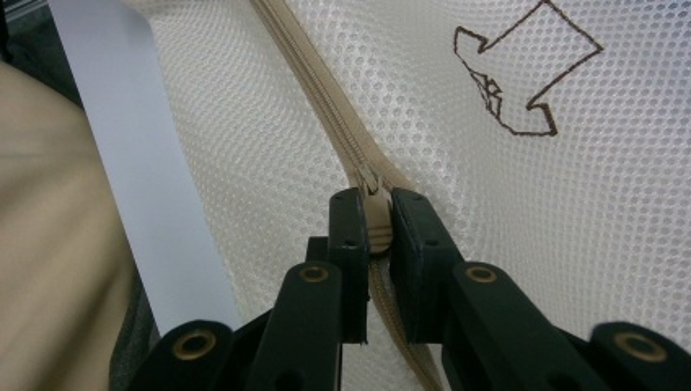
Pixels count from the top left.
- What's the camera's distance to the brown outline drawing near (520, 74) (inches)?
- Approximately 5.9 inches.
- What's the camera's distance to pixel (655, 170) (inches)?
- Approximately 5.0 inches.
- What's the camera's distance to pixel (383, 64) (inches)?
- Approximately 4.1 inches.
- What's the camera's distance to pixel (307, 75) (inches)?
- Approximately 4.3 inches.
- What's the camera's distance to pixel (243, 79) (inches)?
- Approximately 5.8 inches.
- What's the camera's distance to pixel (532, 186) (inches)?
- Approximately 5.4 inches.
